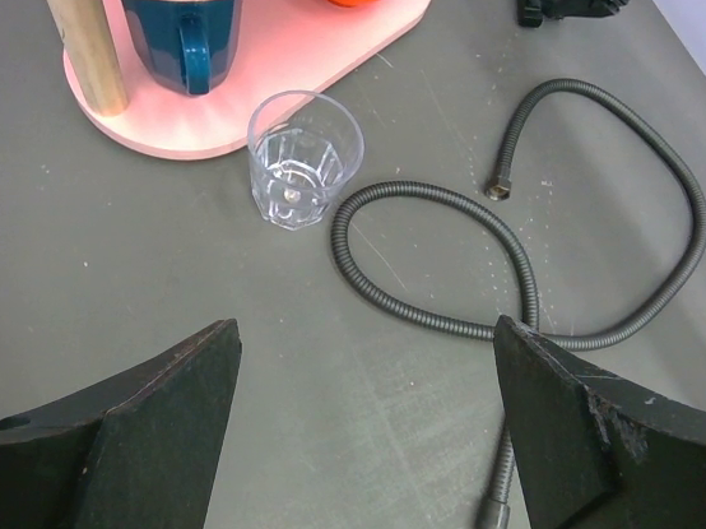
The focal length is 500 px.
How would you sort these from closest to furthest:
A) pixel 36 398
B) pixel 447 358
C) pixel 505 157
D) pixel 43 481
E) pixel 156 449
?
1. pixel 43 481
2. pixel 156 449
3. pixel 36 398
4. pixel 447 358
5. pixel 505 157

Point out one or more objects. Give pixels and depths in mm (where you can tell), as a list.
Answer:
- clear glass [305,158]
- black ribbed flexible hose [698,216]: 537 mm

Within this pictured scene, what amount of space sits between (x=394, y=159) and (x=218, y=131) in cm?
16.4

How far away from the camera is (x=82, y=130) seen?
41.3 centimetres

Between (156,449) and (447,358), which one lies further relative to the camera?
(447,358)

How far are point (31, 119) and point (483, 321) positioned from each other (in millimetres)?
415

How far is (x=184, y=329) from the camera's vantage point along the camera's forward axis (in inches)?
14.92

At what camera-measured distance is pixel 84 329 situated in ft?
1.190

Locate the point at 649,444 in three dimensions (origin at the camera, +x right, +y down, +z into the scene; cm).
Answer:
(4.0, 2.4, 6.5)

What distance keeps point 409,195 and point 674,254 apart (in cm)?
30.1

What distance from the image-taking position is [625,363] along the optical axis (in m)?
0.460

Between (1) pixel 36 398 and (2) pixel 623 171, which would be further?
(2) pixel 623 171

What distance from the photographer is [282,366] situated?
0.386 m

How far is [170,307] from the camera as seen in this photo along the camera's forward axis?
1.252ft

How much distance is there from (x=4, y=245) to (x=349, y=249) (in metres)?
0.263

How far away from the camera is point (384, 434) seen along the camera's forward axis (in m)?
0.387

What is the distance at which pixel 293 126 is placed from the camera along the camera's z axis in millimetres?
399

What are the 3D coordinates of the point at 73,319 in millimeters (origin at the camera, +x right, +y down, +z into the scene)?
(-204, 40, 363)
